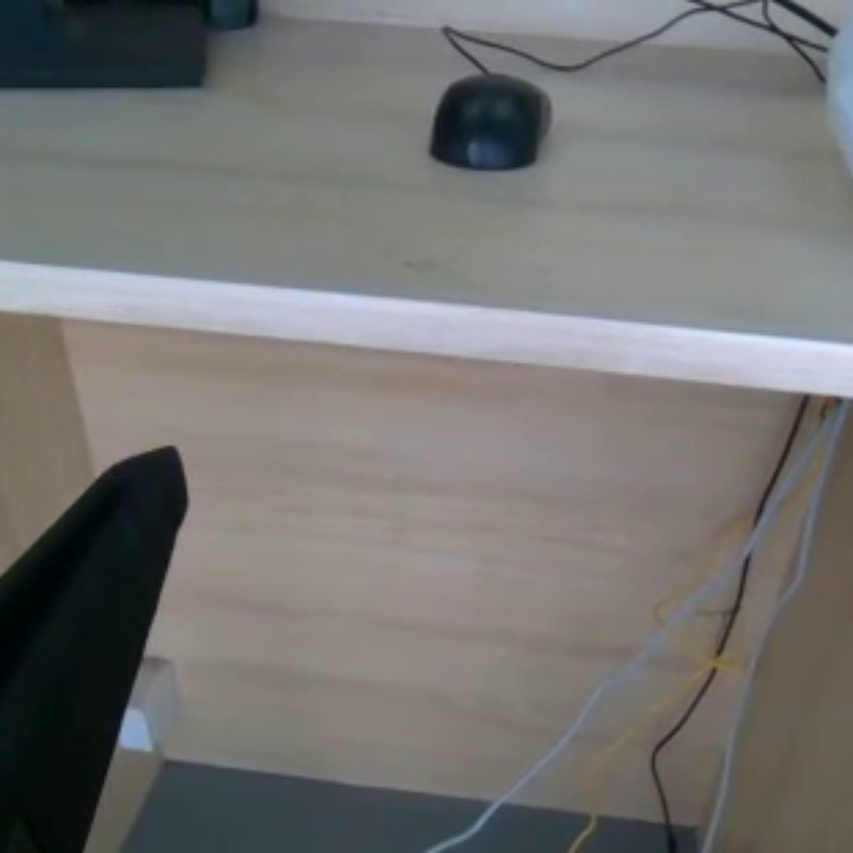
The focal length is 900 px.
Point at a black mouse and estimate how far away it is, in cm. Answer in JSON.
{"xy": [491, 119], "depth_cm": 39.7}
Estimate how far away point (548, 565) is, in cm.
92.6
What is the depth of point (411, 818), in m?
1.13
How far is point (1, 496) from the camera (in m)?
0.79
